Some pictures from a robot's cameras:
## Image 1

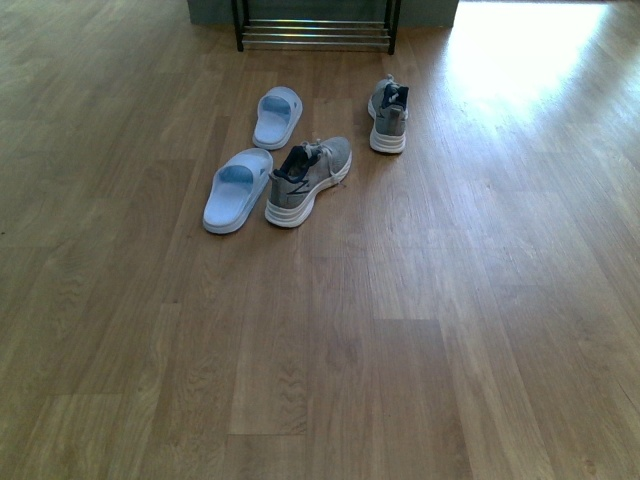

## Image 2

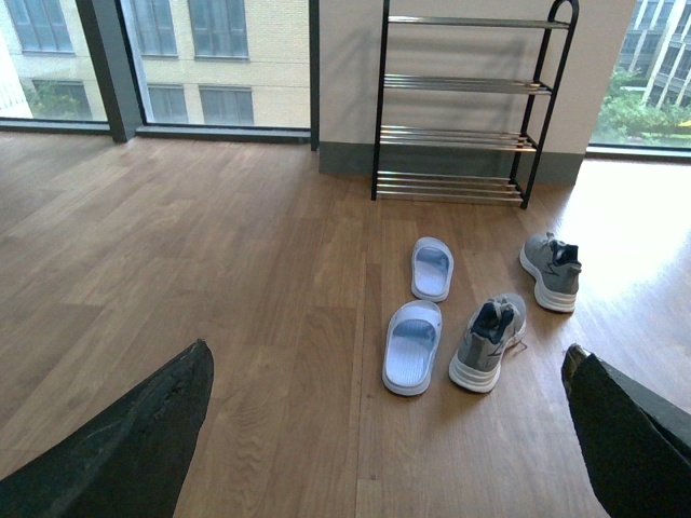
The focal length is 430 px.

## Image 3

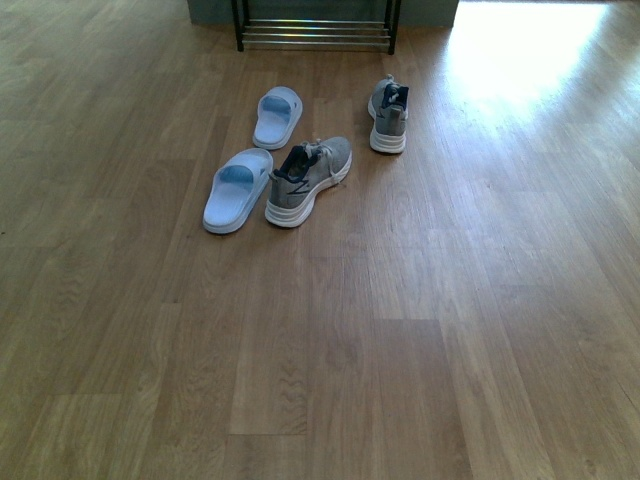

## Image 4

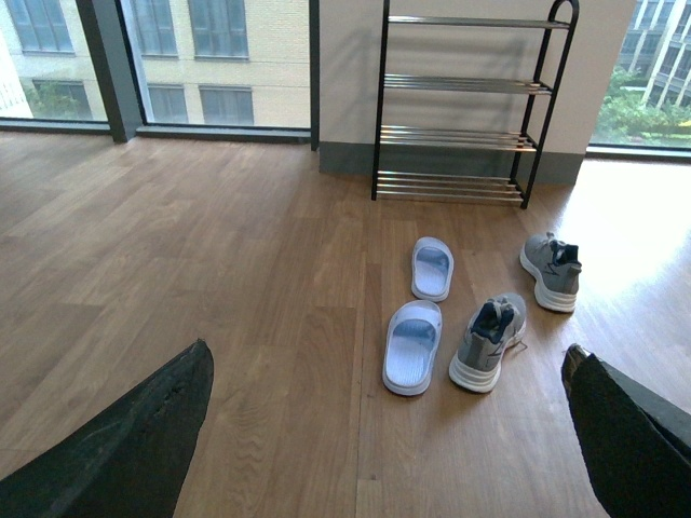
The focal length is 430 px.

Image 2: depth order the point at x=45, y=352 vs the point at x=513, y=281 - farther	The point at x=513, y=281.
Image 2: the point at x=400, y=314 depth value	86.3 centimetres.
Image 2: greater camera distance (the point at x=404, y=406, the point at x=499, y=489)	The point at x=404, y=406.
